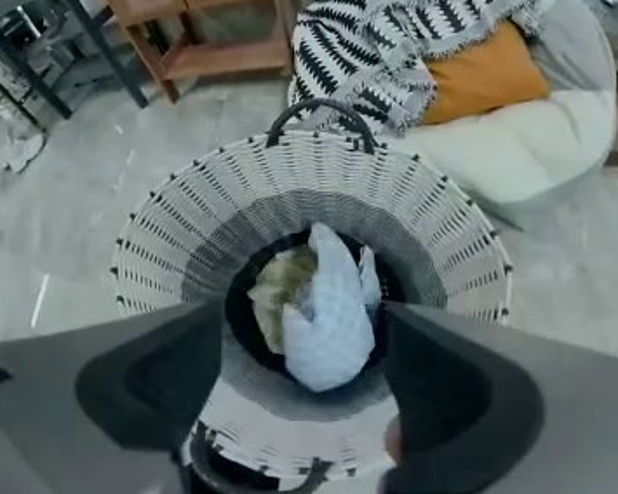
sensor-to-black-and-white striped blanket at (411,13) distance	43 centimeters
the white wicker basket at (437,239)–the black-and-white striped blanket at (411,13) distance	52 centimeters
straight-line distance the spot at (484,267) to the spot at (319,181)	26 centimeters
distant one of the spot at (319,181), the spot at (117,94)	the spot at (117,94)
